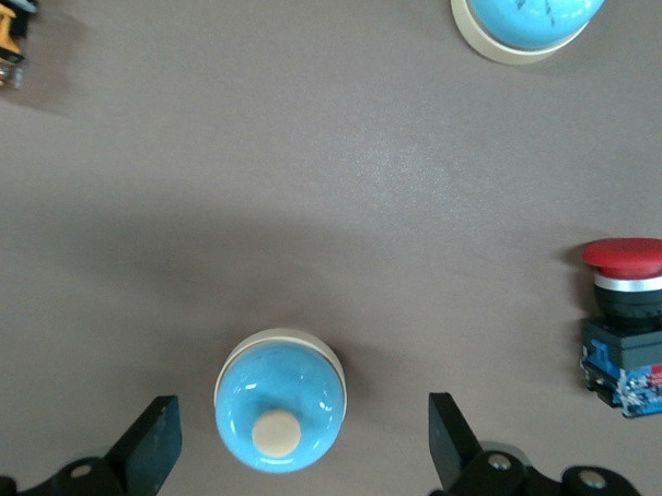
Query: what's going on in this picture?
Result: a gripper's two black fingers are over a flat surface with some shiny blue domed things, a red-topped push button and a bit of a black and yellow part at the corner.
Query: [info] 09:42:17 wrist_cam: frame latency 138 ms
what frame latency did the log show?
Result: the log showed a frame latency of 138 ms.
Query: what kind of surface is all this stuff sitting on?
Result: a plain greyish surface
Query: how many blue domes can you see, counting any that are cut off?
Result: there are two blue domes.
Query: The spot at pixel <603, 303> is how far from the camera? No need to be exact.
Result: 20 cm
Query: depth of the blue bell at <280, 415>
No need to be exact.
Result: 18 cm
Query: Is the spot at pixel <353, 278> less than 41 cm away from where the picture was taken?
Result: Yes
